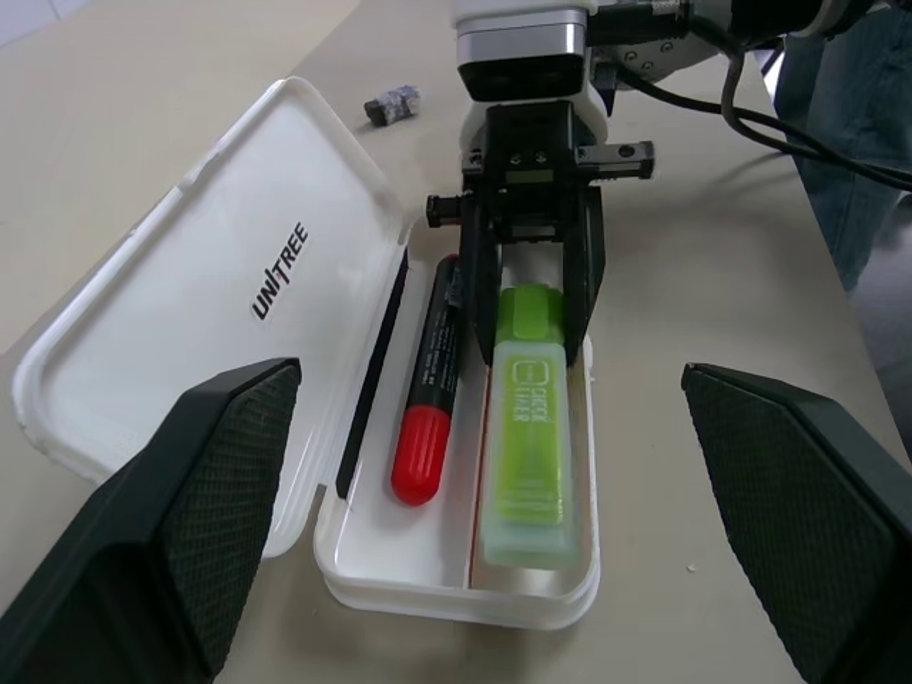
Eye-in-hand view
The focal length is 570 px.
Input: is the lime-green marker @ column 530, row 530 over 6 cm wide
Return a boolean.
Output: False
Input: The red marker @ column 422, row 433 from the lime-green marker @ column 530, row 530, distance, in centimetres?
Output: It comes to 5.8 cm.
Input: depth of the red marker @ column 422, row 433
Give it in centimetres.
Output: That's 20.1 cm.
